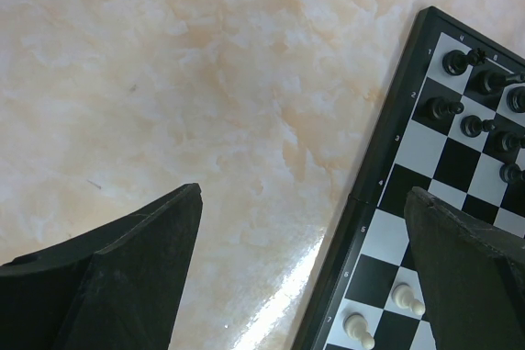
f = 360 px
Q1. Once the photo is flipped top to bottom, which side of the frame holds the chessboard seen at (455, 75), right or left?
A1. right

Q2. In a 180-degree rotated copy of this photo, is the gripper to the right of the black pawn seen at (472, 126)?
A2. yes

